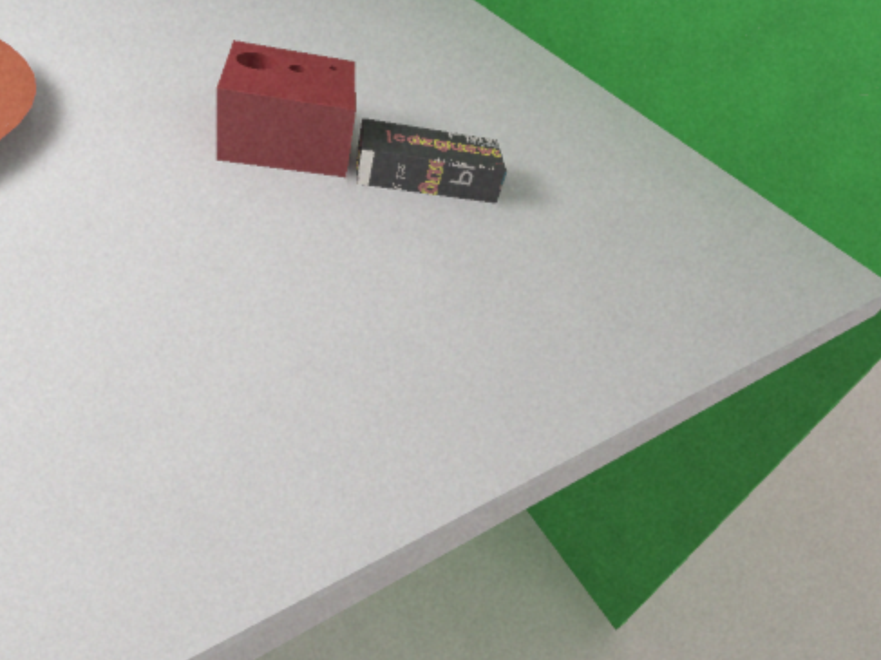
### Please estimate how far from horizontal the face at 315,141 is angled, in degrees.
90

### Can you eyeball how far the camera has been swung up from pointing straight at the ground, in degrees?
47

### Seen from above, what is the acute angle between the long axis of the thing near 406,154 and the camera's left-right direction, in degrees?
5

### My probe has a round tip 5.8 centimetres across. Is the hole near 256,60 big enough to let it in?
No

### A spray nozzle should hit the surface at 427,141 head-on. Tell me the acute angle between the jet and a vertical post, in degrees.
0

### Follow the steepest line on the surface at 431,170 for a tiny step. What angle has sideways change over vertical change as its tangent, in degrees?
1

